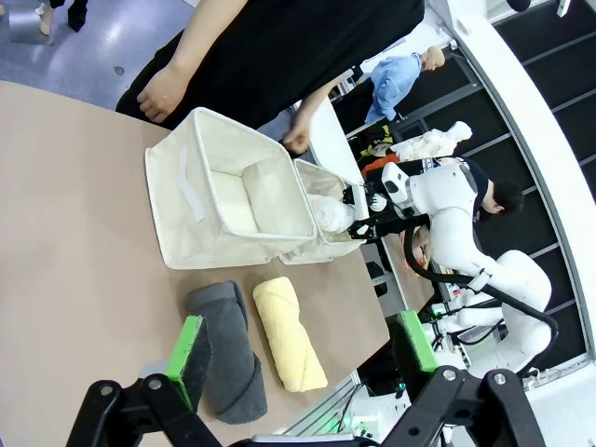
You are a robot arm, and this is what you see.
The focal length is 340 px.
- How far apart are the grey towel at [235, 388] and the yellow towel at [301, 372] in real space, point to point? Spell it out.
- seven inches
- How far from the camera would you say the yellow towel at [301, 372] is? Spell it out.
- twenty-two inches
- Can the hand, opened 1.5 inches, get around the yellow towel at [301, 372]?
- nope
